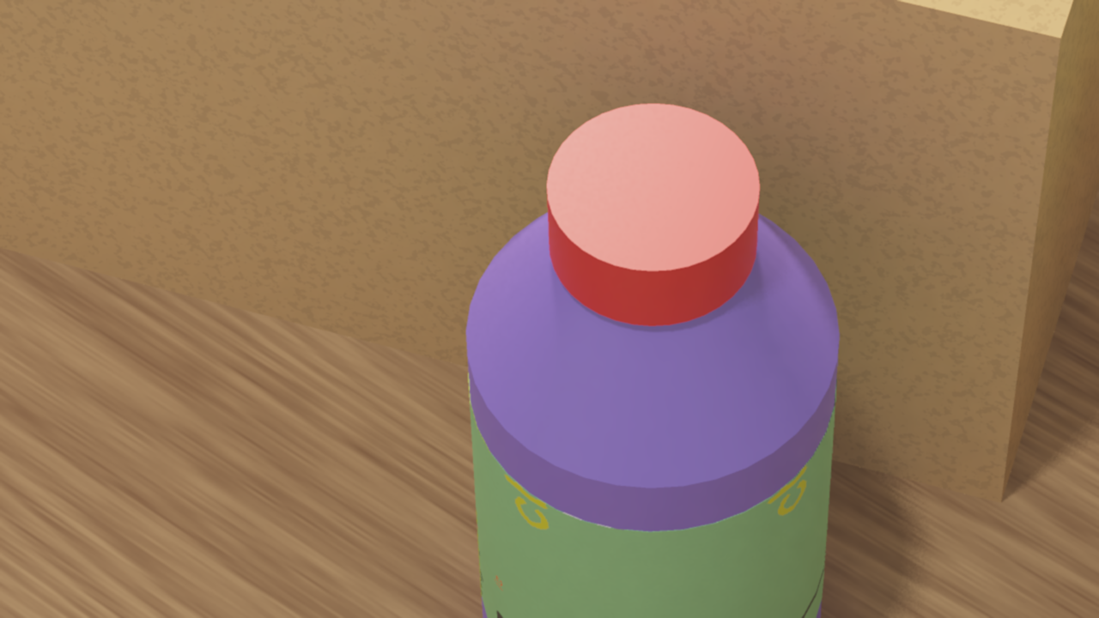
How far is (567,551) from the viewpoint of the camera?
1.984ft

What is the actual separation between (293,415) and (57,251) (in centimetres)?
5.4

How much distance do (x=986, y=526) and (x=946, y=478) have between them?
0.010 metres

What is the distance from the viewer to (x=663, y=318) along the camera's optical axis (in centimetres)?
57.4

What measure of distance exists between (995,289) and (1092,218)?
8.6 centimetres

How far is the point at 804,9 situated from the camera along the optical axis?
0.595m

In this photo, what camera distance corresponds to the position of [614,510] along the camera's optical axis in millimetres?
591

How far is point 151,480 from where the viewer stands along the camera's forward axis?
0.685m

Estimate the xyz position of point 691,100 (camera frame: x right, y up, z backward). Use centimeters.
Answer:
(2.2, 3.2, -62.0)

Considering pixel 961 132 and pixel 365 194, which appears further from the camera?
pixel 365 194

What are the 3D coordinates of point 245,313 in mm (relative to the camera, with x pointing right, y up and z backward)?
(-53, -1, -705)

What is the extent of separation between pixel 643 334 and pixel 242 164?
0.117 m

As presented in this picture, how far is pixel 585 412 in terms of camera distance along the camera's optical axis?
0.584 meters

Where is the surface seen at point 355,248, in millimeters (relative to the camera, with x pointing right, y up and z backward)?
(-33, 10, -680)

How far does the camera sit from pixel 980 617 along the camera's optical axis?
2.183ft

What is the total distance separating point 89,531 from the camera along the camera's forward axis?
679mm

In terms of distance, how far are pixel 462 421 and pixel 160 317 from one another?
57mm

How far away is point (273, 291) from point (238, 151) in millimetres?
37

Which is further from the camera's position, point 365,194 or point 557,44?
point 365,194

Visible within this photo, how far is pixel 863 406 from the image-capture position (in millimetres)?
669
